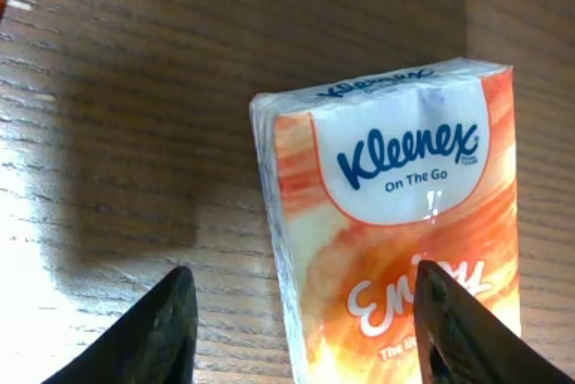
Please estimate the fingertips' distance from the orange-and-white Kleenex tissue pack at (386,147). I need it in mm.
36
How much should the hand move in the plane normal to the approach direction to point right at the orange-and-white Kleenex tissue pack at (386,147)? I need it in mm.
right 16; up 32
